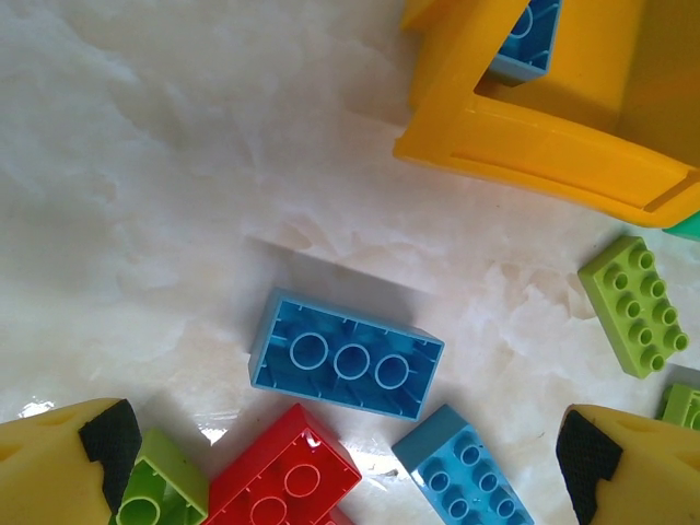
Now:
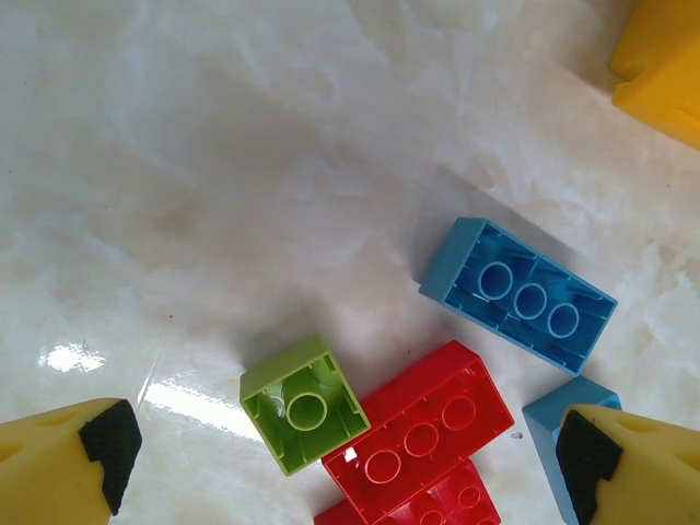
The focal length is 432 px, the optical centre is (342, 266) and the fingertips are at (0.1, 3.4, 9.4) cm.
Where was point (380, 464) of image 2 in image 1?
out of view
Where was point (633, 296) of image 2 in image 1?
[484, 318]
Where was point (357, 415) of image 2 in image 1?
[191, 507]
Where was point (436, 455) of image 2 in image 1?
[291, 520]
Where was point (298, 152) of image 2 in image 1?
[92, 256]
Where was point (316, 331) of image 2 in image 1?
[154, 424]
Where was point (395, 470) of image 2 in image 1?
out of view
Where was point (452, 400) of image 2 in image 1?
[293, 470]
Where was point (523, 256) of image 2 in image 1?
[336, 319]
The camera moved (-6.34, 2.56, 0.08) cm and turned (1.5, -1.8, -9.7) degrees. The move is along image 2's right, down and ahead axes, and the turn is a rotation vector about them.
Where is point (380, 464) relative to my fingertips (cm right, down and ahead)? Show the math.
In image 1: out of view, so can't triangulate
Depth: about 15.1 cm
Right of the camera = (x - centre x) * depth / focal length = (380 - 342) * 15.1 / 432 = 1.3 cm
Down from the camera = (y - centre y) * depth / focal length = (464 - 266) * 15.1 / 432 = 6.9 cm
From the fingertips = (right, down, depth) - fingertips = (1.3, 6.9, 15.1) - (0.1, 3.4, 9.4) = (1.2, 3.5, 5.7) cm
Between the fingers? no
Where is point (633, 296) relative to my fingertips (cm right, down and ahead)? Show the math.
In image 1: (484, 318)
Lens distortion: small
Without the rotation = (484, 318) rotated by (-1.5, 1.8, 9.7) degrees = (488, 355)
Parallax in x = 488 - 633 = -145 px
Pixels from centre = 488 - 342 = 146 px
Depth = (focal length * move right - pixels from centre * move ahead) / parallax = (432 * (-6.34) - 146 * 0.08) / (-145) = (-2738.88 - 11.68) / (-145) = -2750.56 / (-145) = 19.0 cm
Right of the camera: about 13.0 cm
Down from the camera: about 1.4 cm
From the fingertips = (right, down, depth) - fingertips = (13.0, 1.4, 19.0) - (0.1, 3.4, 9.4) = (12.9, -2.0, 9.6) cm
Between the fingers? no
